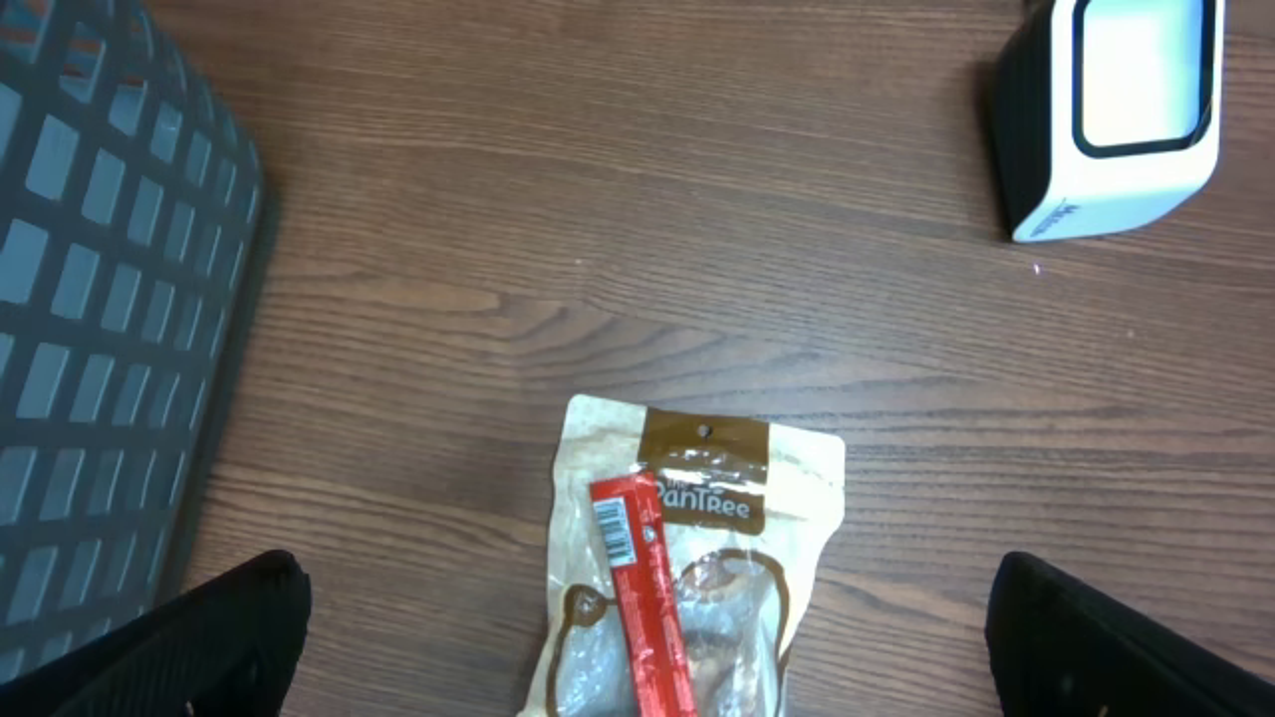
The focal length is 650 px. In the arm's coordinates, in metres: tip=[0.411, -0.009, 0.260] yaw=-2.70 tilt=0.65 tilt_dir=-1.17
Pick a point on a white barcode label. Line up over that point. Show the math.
White barcode label: pixel (608, 508)
Where the gripper would land: (622, 519)
Gap right in the image ~ -0.008 m
Gap up in the image ~ 0.005 m
Image right, in the arm's axes = (cos(yaw), sin(yaw)) = (cos(-2.70), sin(-2.70)) = (-0.904, -0.427)
Image up, in the arm's axes = (-sin(yaw), cos(yaw)) = (0.427, -0.904)
Move = gap right * image right + gap up * image up = -0.008 * (-0.904, -0.427) + 0.005 * (0.427, -0.904) = (0.009, -0.001) m
Target = tip + move = (0.411, -0.009) + (0.009, -0.001) = (0.420, -0.010) m
Distance to move = sqrt(0.009**2 + (-0.001)**2) = 0.009 m
Lined up before the move (within 0.02 m)? 0.009 < 0.02, so yes
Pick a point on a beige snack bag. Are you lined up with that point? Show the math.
Beige snack bag: pixel (750, 475)
Where the gripper would land: (622, 519)
Gap right in the image ~ 0.068 m
Gap up in the image ~ 0.023 m
Image right, in the arm's axes = (cos(yaw), sin(yaw)) = (cos(-2.70), sin(-2.70)) = (-0.904, -0.427)
Image up, in the arm's axes = (-sin(yaw), cos(yaw)) = (0.427, -0.904)
Move = gap right * image right + gap up * image up = 0.068 * (-0.904, -0.427) + 0.023 * (0.427, -0.904) = (-0.052, -0.050) m
Target = tip + move = (0.411, -0.009) + (-0.052, -0.050) = (0.359, -0.059) m
Distance to move = sqrt((-0.052)**2 + (-0.050)**2) = 0.072 m
Lined up (within 0.02 m)? 0.072 >= 0.02, so no
